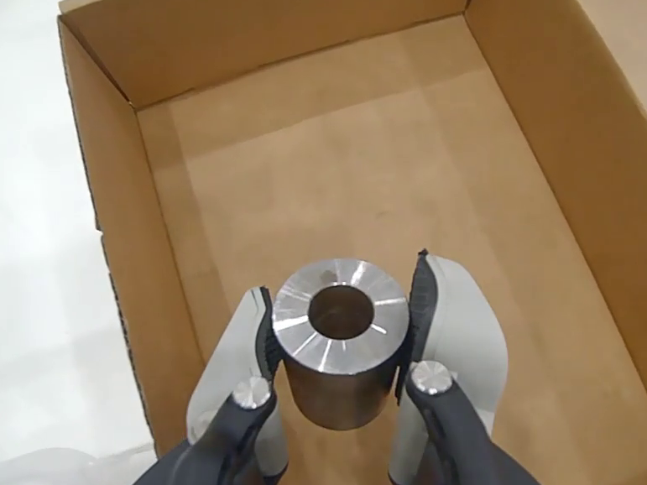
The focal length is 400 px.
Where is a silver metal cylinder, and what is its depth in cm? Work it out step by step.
Location: (341, 352)
Edge pixels: (284, 360), (408, 324)
Span in pixels = √((408 - 284)² + (360 - 324)²) = 129 px
Actual span ≈ 3.5 cm
Distance from the camera = focal length · actual span / span in pixels = 400 · 3.5 / 129 = 10.9 cm
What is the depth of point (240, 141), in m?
0.218
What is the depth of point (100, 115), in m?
0.171
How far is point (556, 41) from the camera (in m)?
0.178
